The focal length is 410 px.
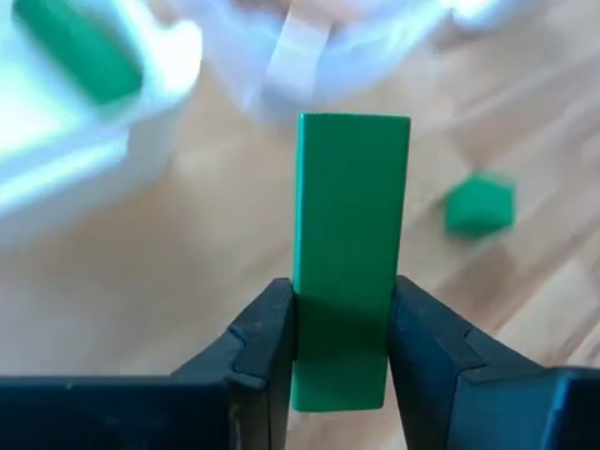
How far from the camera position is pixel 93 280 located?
0.19 metres

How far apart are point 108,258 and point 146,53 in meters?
0.10

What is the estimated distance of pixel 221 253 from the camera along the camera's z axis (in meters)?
0.21

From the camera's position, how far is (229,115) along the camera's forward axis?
24.3cm

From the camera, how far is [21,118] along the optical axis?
0.20 meters

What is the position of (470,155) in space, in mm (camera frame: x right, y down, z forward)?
(124, -51, 294)

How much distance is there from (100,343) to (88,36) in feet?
0.49

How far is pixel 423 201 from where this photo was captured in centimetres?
26.6

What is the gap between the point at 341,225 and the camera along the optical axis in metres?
0.09

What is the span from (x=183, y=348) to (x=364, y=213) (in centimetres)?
13.8

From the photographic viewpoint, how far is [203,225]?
21.6cm

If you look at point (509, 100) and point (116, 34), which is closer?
point (116, 34)

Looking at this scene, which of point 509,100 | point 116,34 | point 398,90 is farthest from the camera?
point 509,100

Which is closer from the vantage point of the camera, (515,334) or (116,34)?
(116,34)

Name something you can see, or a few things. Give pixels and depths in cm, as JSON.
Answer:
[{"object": "green bar", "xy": [346, 238], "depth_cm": 9.1}]

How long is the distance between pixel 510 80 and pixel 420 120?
0.11 meters

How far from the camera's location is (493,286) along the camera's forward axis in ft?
0.85

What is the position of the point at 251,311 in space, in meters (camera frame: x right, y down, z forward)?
(-0.010, 0.018, 0.083)
